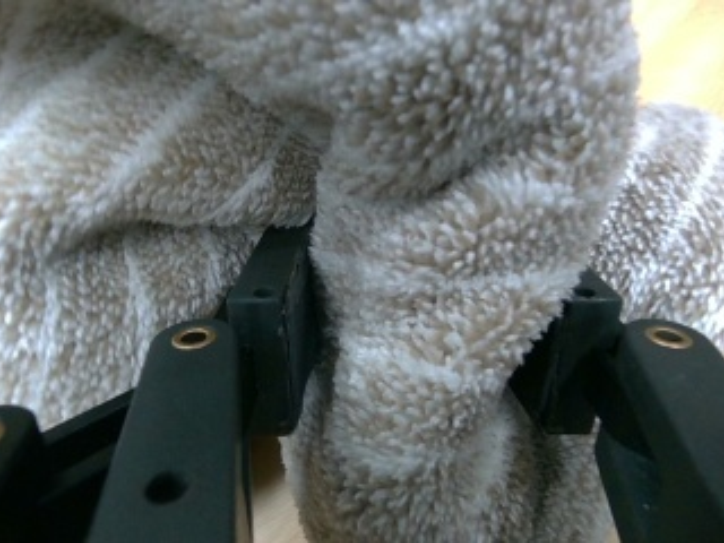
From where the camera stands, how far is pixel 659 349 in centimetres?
6.7

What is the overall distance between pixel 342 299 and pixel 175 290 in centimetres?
3.2

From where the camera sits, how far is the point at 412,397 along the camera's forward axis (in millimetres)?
75

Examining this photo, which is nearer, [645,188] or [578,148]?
[578,148]

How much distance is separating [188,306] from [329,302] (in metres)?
0.03

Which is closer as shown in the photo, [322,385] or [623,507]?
[623,507]

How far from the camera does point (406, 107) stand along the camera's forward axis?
6.3 centimetres

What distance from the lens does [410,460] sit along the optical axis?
77mm

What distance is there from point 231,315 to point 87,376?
33mm

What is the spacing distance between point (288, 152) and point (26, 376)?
5.8 centimetres

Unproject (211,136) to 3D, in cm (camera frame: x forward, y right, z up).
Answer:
(8.0, -2.4, 2.2)

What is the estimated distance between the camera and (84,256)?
83 millimetres

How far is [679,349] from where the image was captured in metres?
0.07

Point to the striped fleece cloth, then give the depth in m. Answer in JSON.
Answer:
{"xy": [435, 227], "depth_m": 0.071}

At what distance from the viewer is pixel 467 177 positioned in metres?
0.07

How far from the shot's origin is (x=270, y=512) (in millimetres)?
91

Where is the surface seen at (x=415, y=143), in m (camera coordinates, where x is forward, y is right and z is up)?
(0.066, 0.007, 0.017)

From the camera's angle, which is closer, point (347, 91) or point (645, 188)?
point (347, 91)
